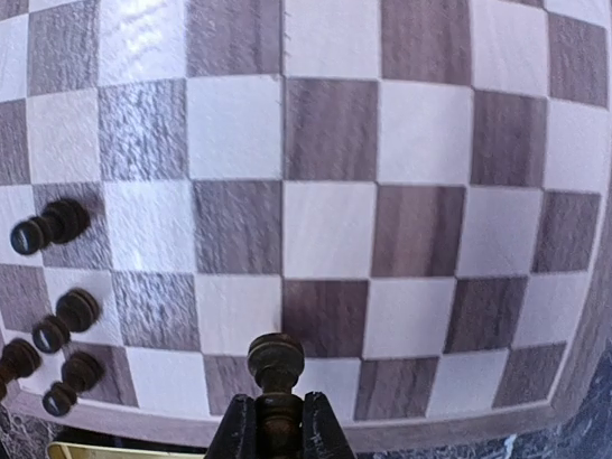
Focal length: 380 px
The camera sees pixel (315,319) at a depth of 12.4 centimeters.
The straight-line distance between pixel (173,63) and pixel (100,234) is 6.0 centimeters.
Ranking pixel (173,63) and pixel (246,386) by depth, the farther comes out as pixel (246,386).
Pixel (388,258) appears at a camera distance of 11.9 centimeters.
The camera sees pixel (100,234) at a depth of 11.4 centimeters.
